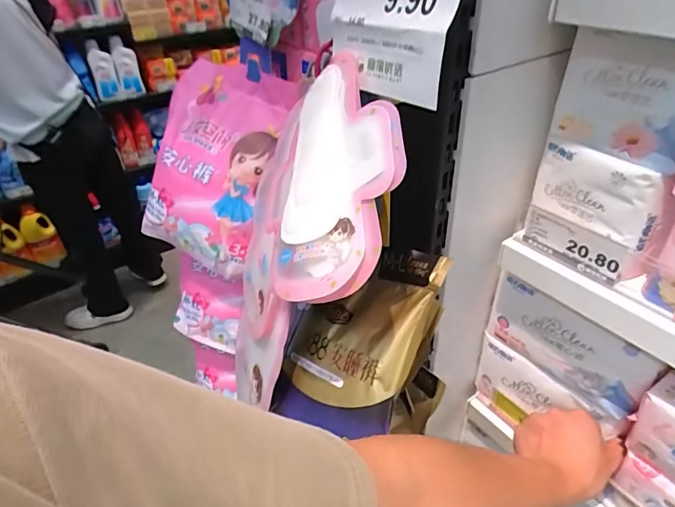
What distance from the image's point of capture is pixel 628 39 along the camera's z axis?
0.33 metres

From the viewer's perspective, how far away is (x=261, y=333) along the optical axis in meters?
0.49

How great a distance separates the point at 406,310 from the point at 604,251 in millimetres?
171

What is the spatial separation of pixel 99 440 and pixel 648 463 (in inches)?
18.74

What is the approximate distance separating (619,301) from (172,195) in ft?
1.64

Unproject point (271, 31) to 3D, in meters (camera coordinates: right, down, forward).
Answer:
(-0.070, -0.237, 0.495)

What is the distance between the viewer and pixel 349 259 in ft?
1.11

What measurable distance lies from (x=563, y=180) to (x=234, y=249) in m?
0.37

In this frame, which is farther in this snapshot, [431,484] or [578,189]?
[578,189]

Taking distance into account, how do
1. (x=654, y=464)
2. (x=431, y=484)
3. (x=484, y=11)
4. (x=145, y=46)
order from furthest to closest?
1. (x=145, y=46)
2. (x=654, y=464)
3. (x=484, y=11)
4. (x=431, y=484)

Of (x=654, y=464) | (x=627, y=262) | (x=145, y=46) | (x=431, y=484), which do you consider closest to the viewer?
(x=431, y=484)

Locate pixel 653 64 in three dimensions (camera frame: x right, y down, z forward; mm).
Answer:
(219, -131, 321)

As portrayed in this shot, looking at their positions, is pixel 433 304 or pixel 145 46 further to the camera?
pixel 145 46

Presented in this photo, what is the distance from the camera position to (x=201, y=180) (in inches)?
22.03

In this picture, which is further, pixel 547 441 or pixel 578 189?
pixel 547 441

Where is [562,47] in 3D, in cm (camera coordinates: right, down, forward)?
(17.9, -16.4, 36.9)

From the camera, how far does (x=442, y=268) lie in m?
0.40

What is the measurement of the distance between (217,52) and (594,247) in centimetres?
139.5

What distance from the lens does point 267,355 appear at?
1.610 ft

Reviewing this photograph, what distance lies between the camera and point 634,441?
43.1cm

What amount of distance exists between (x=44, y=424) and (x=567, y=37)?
16.28 inches

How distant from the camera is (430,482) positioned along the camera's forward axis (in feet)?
0.96

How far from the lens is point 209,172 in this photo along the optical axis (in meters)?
0.55
